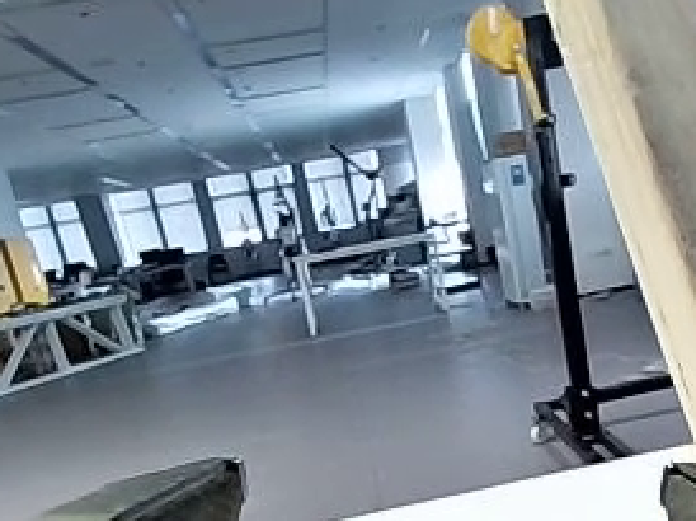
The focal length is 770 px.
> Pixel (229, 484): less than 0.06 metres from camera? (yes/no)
no
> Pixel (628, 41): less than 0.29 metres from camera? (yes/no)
yes
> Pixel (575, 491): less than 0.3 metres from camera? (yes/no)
no
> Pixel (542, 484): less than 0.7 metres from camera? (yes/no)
yes
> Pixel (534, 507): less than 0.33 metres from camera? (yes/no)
no
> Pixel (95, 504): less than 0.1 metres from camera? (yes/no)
yes
